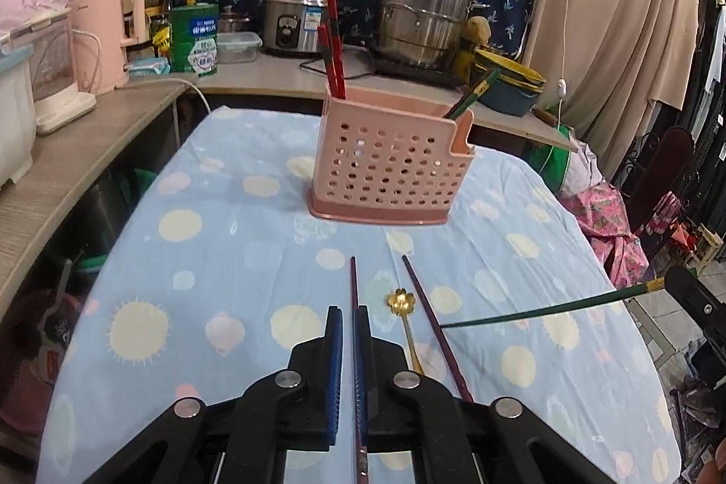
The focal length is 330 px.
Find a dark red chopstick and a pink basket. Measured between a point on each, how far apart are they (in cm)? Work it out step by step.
Dark red chopstick: pixel (422, 296), depth ≈ 32.4 cm
Pink basket: pixel (392, 163), depth ≈ 34.8 cm
Offset across the image ≈ 14.2 cm
Depth offset = 34.8 - 32.4 = 2.4 cm
Total distance = √(offset across the image² + depth offset²) = √(14.2² + 2.4²) = 14.4 cm
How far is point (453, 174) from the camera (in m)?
0.38
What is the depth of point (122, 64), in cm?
53.3
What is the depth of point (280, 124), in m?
0.56
